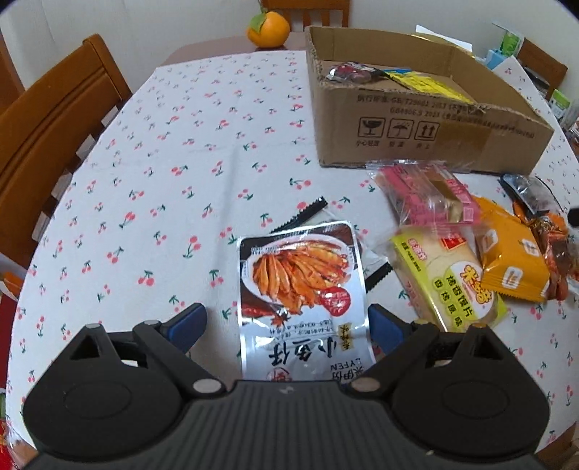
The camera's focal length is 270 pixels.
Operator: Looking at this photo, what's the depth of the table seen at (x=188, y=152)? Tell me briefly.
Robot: 24.6 centimetres.
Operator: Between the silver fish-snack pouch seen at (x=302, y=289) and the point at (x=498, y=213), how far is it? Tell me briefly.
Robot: 16.3 centimetres
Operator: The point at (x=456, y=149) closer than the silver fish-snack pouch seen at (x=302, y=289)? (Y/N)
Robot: N.
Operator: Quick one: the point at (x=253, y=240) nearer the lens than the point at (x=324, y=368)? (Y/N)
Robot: N.
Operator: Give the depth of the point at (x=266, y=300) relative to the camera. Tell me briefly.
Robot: The point at (x=266, y=300) sits about 16.0 centimetres away.
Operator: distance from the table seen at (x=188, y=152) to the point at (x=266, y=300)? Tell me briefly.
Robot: It comes to 17.4 centimetres.
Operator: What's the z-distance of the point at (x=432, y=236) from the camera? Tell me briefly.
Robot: Close to 15.6 centimetres.
